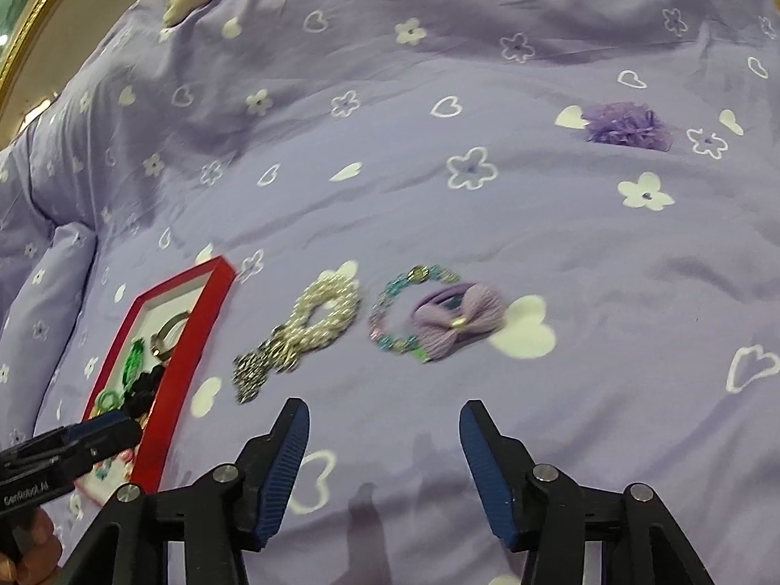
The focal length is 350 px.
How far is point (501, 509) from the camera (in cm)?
7.2
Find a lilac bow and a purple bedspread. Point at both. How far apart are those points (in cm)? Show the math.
Lilac bow: pixel (441, 327), depth: about 18.7 cm
Purple bedspread: pixel (375, 108), depth: about 39.6 cm
Difference in the image plane: about 27.9 cm
Depth difference = 39.6 - 18.7 = 20.9 cm
Total distance = sqrt(difference in the image plane^2 + depth difference^2) = sqrt(27.9^2 + 20.9^2) = 34.9 cm
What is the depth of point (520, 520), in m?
0.064
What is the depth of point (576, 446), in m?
0.127
